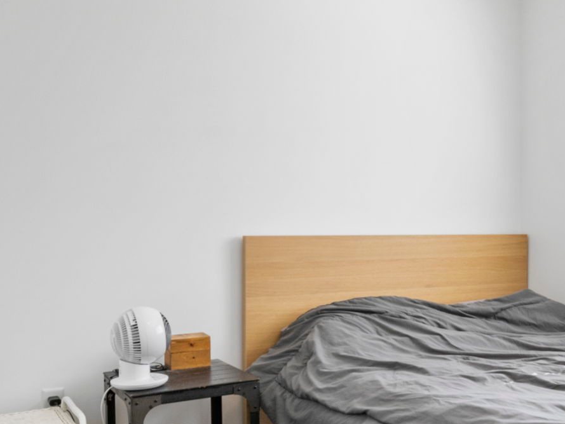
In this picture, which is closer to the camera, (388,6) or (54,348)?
(54,348)

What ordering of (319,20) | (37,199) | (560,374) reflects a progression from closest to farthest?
(560,374) → (37,199) → (319,20)

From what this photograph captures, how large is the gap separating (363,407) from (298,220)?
132 cm

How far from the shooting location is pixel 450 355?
2.83 meters

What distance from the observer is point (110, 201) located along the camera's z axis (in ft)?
10.2

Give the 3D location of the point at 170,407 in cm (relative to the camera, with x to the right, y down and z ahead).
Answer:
(-47, 84, 320)

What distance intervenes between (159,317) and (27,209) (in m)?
0.70

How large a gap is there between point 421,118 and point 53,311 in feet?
6.55

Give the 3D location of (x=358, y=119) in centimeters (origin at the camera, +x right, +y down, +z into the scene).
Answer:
(39, -46, 362)

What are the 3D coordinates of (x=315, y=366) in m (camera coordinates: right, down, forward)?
(0.13, 0.59, 2.74)

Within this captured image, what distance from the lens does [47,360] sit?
3.01 metres

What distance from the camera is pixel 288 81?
11.4 ft

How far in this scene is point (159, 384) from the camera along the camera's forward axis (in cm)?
268

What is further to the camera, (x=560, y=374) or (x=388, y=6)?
(x=388, y=6)

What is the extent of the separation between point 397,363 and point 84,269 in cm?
133

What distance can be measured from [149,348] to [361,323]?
90 centimetres

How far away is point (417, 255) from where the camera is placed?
12.0 feet

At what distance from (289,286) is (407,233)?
730 mm

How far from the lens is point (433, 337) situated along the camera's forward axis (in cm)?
299

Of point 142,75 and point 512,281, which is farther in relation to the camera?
point 512,281

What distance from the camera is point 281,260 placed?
3.35 metres

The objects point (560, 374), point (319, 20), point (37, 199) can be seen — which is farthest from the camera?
point (319, 20)

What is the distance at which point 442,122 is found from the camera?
3.83 metres
